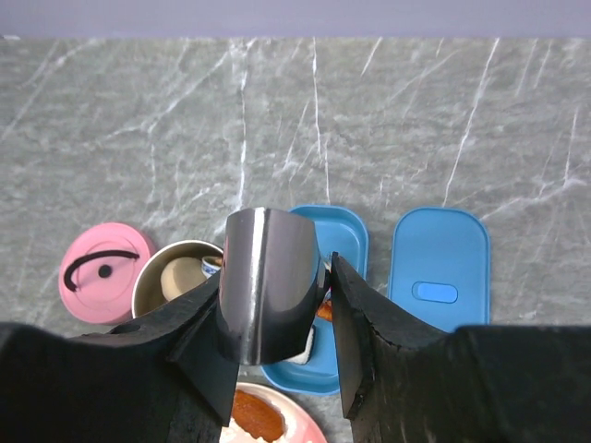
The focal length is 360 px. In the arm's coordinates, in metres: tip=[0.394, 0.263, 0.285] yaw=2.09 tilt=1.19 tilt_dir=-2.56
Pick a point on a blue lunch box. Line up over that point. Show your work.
Blue lunch box: at (343, 226)
Going straight down, the gripper lands at: (289, 264)
Offset right in the picture ≈ 0.007 m
Offset up in the picture ≈ 0.091 m
Picture right, in the arm's axes = (cos(yaw), sin(yaw)) = (cos(2.09), sin(2.09)) = (-0.496, 0.868)
Picture up, in the arm's axes = (-sin(yaw), cos(yaw)) = (-0.868, -0.496)
Move = offset right * picture right + offset up * picture up = 0.007 * (-0.496, 0.868) + 0.091 * (-0.868, -0.496) = (-0.082, -0.039) m
Target = tip + move = (0.394, 0.263) + (-0.082, -0.039) = (0.312, 0.224) m
Length of the move = sqrt((-0.082)^2 + (-0.039)^2) = 0.091 m
Lined up already (within 0.02 m)? 0.091 >= 0.02, so no
